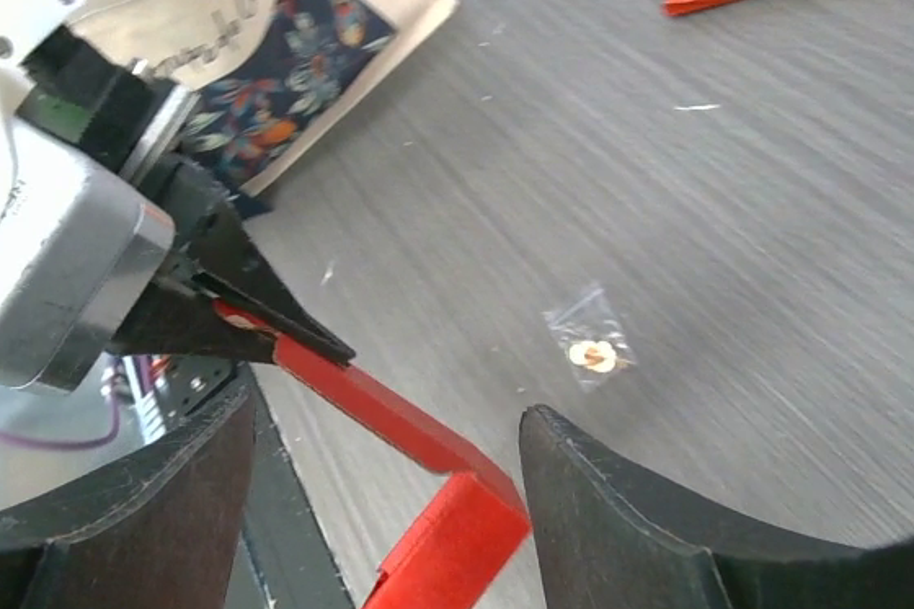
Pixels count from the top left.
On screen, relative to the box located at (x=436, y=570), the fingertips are higher.
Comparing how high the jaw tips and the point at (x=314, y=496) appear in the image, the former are higher.
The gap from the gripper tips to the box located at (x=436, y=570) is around 7.0 cm.
